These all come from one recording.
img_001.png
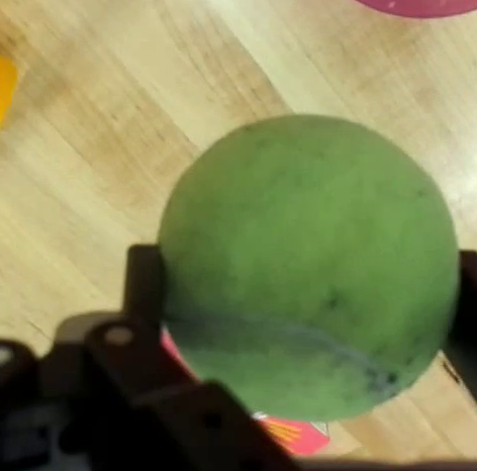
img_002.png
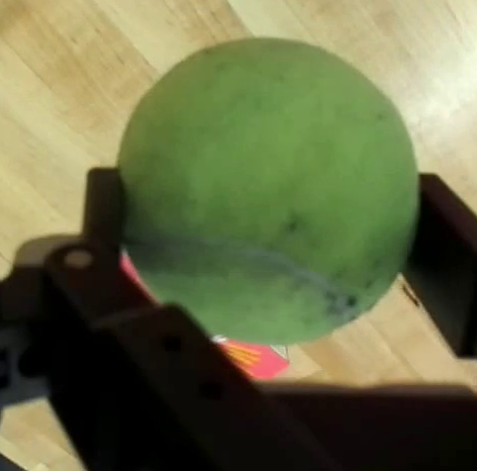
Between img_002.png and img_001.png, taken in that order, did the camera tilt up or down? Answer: Up.
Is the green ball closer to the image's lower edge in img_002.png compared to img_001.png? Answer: No.
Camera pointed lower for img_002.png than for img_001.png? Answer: Yes.
